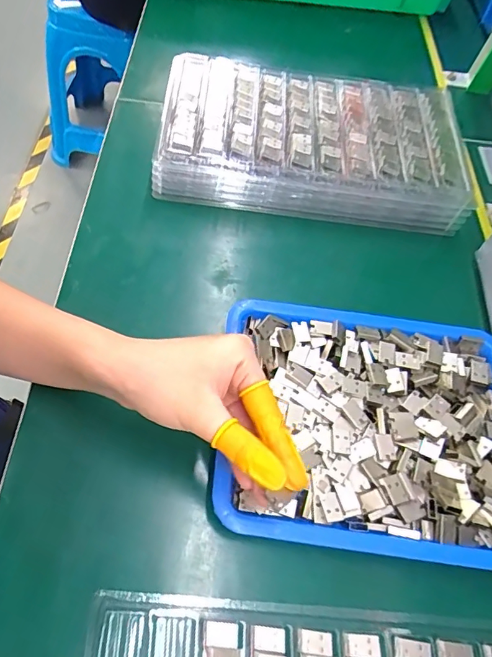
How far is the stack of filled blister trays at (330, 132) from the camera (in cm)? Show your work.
Opposite edges: (160, 123), (466, 164)
True size ~ 31.8 cm
Apparent size = sqrt((466 - 160)**2 + (164 - 123)**2) = 309 px
Focal length ~ 450 px
Depth = focal length * true size / apparent size = 450 * 31.8 / 309 = 46.3 cm
